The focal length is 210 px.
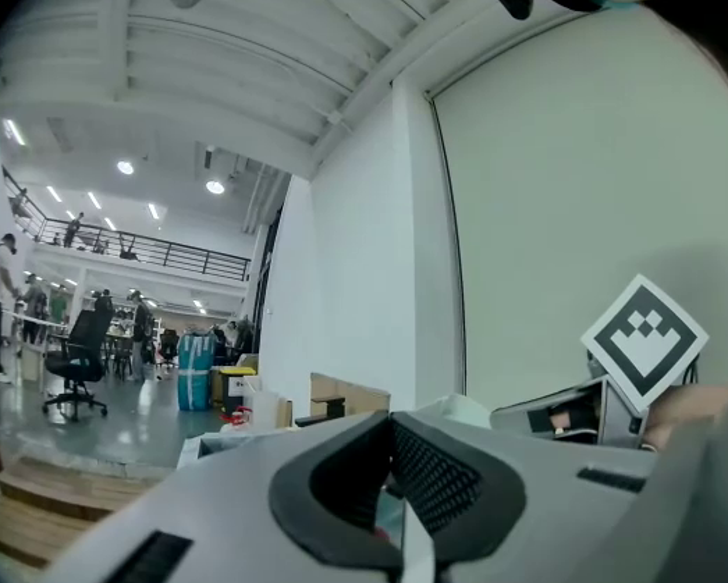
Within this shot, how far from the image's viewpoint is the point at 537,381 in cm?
40.8

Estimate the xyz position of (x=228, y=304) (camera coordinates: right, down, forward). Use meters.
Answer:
(-4.252, 0.330, 6.126)

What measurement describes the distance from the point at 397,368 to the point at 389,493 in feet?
1.073

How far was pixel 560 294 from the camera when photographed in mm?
417

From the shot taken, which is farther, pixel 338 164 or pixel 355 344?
pixel 338 164

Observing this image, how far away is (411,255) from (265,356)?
217.0cm

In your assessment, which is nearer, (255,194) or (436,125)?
(436,125)

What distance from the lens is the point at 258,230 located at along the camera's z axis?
21.915ft

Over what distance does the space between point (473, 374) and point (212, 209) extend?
8.254 meters

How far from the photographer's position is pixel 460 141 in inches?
31.85

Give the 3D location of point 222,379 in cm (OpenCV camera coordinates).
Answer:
(-177.3, 103.4, 223.5)

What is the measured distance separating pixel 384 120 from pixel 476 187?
0.766 meters

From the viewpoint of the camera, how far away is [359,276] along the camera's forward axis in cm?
83.7

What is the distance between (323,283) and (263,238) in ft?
20.659

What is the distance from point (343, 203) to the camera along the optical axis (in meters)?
1.185

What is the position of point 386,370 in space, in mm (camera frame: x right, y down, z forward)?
(63, 234, 588)

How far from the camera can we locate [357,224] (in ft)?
3.186

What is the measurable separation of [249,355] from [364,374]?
2796mm

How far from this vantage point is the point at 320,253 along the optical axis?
1283mm

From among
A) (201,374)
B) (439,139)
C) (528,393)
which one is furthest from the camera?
(201,374)

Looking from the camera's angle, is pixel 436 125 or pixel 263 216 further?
pixel 263 216

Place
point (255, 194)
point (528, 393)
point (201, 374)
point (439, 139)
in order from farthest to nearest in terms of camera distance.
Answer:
point (255, 194)
point (201, 374)
point (439, 139)
point (528, 393)

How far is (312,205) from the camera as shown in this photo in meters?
1.743
